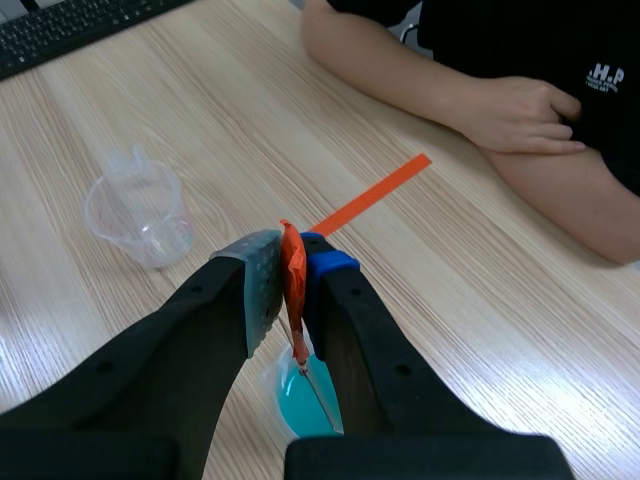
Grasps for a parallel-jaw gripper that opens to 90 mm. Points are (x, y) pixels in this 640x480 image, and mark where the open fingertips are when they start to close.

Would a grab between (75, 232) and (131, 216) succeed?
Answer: Yes

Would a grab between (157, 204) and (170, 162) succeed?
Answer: Yes

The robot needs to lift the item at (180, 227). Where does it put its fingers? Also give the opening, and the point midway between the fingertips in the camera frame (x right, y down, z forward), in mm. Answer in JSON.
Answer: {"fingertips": [[160, 198], [188, 179]], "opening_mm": 36, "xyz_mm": [-164, -54, 423]}

